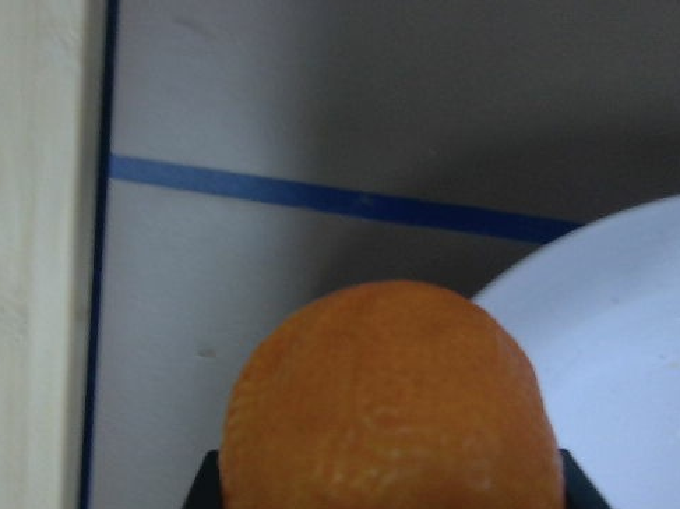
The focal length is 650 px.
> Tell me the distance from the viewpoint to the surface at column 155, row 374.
26.5 centimetres
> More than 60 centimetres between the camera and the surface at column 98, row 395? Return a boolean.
false
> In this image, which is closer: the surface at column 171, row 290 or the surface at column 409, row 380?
the surface at column 409, row 380
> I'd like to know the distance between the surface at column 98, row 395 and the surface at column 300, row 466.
19.0 centimetres
